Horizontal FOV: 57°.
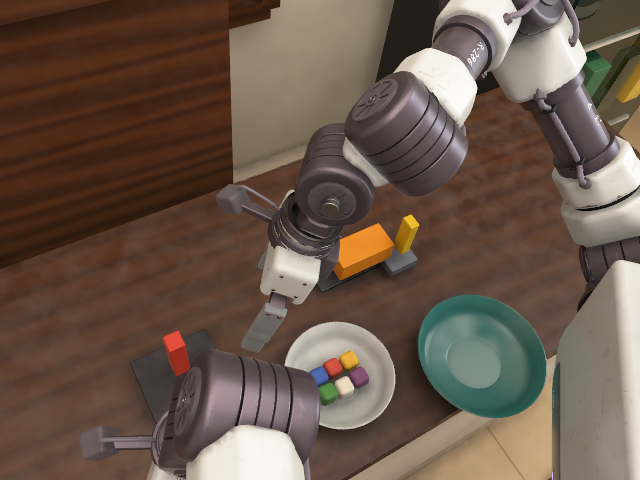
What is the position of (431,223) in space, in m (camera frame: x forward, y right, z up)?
(1.192, 0.225, 0.033)

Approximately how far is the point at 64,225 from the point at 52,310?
0.25 m

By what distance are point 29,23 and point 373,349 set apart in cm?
71.9

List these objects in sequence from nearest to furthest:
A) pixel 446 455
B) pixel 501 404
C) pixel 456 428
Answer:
pixel 501 404 < pixel 456 428 < pixel 446 455

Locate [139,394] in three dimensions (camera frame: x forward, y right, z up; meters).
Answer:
(0.941, -0.287, -0.246)

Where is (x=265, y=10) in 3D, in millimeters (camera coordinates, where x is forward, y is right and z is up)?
(1678, -155, 652)

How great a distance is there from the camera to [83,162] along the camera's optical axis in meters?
1.09

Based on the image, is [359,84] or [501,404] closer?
[501,404]

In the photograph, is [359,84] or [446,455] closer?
[446,455]

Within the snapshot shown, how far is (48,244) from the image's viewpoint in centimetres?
121.0

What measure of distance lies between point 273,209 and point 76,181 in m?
0.38

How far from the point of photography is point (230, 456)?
0.35 metres

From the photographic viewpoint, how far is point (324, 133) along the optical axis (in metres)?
0.53

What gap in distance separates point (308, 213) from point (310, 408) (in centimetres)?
19.5

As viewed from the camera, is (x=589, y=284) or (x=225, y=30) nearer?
(x=589, y=284)

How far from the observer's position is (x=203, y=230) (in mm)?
1126

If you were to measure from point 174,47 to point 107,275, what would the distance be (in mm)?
413

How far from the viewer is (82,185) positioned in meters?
1.13

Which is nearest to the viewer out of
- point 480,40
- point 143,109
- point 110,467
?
point 480,40

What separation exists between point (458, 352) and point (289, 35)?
49.60 inches

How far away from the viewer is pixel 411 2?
1808 millimetres

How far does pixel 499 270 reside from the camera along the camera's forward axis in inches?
45.09

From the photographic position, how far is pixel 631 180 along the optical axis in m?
0.65
